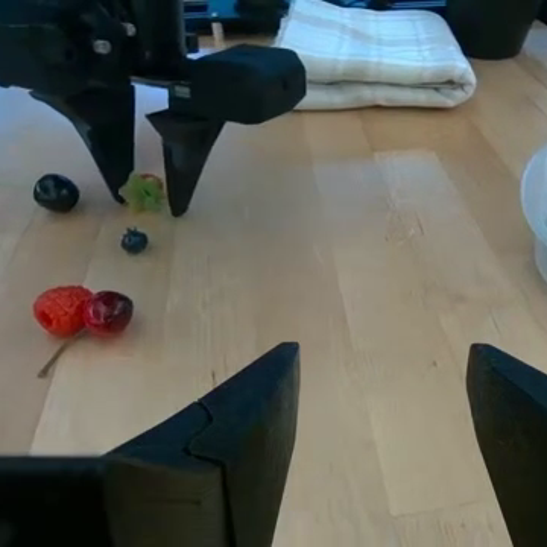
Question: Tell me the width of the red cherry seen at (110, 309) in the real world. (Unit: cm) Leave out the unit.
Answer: 2

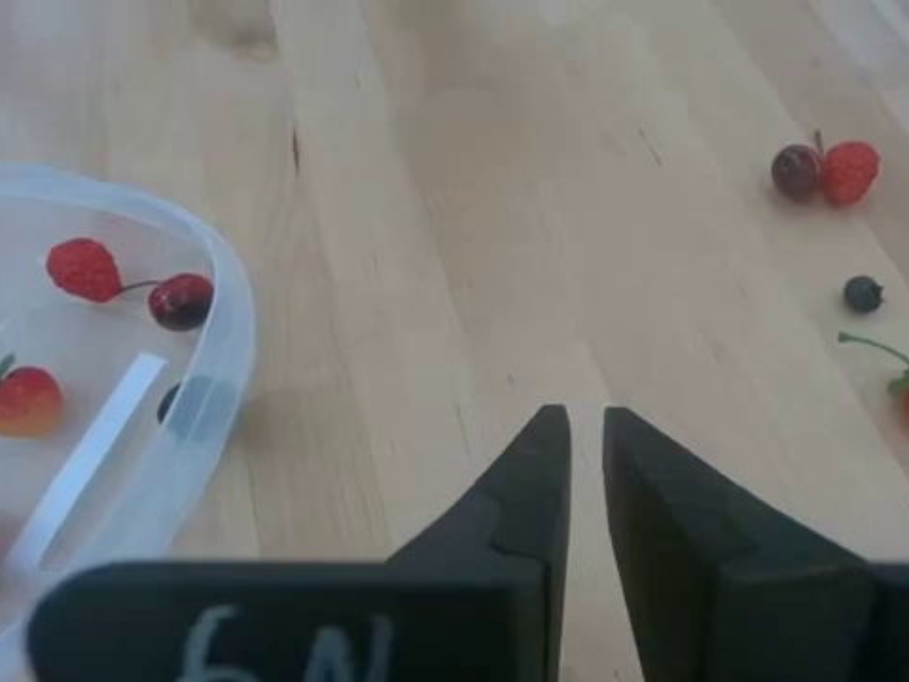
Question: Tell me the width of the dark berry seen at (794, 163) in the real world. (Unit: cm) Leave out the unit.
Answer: 2

